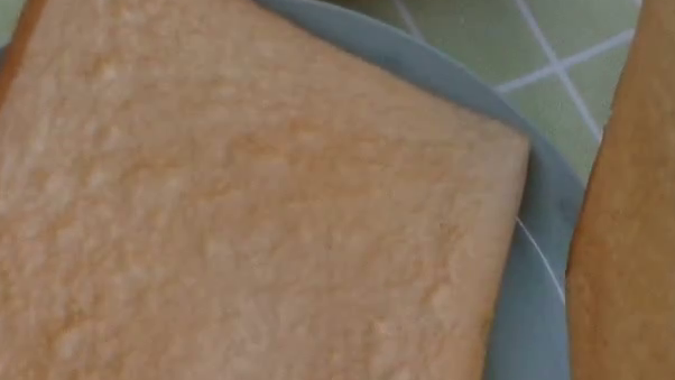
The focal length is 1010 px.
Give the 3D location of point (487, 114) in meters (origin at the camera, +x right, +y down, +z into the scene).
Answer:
(0.040, -0.020, 0.268)

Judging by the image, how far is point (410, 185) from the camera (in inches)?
9.66

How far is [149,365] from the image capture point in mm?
205

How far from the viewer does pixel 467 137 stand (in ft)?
0.846

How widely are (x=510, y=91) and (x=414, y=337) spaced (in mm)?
113

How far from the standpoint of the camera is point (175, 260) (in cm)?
21.7

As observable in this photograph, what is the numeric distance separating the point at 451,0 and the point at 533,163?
0.243 feet

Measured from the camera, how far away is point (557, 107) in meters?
0.316

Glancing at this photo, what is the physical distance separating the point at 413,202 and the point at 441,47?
0.273ft

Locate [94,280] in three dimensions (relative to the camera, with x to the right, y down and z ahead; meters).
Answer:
(-0.050, 0.019, 0.210)

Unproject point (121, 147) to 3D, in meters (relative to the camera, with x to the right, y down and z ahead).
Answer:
(-0.047, -0.009, 0.225)

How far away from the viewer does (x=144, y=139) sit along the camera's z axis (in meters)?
0.228

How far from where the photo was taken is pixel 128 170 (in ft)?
0.733

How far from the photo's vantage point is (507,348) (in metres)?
0.261

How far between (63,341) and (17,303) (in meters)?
0.012

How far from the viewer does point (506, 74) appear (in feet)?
1.035
